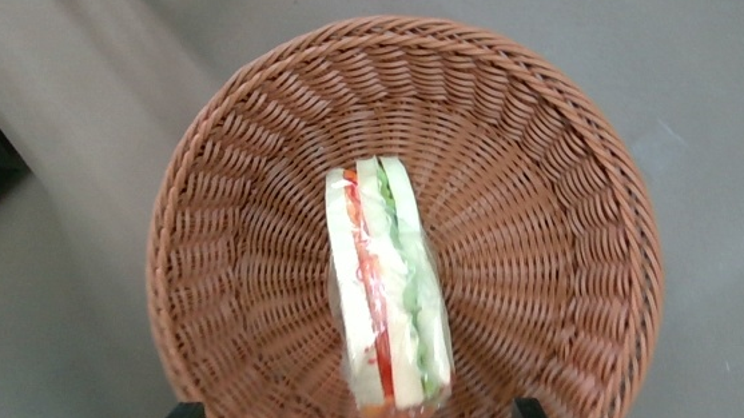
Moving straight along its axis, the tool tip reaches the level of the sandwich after nine centimetres.
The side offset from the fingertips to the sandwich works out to one centimetre right.
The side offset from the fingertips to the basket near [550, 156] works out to eleven centimetres right.
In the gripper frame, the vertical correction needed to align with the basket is six centimetres up.
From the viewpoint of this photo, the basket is thirty-one centimetres away.
